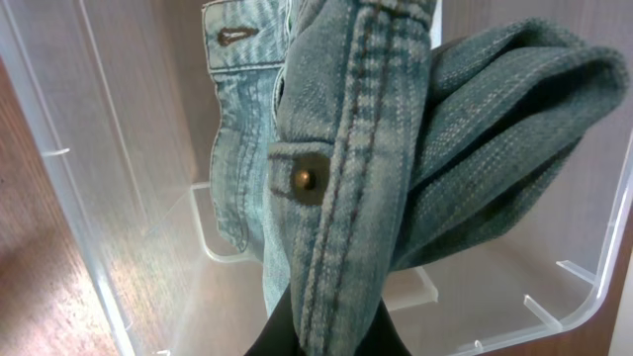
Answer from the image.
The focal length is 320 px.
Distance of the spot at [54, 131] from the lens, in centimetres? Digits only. 11.2
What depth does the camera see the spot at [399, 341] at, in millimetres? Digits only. 60
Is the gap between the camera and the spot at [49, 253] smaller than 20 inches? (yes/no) yes
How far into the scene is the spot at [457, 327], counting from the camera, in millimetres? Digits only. 207
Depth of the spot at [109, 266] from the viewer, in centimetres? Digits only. 13.4
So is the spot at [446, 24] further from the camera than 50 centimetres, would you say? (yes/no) no
